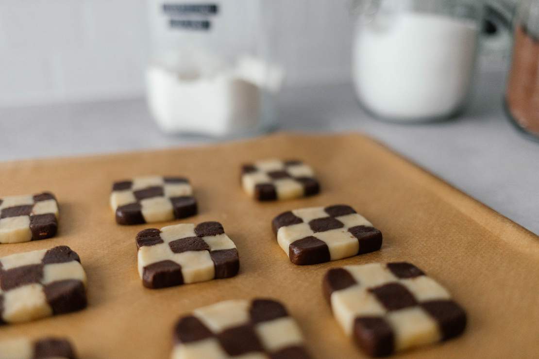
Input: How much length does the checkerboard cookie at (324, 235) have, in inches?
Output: 2.0 in
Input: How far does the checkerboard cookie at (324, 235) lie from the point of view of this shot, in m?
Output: 0.394 m
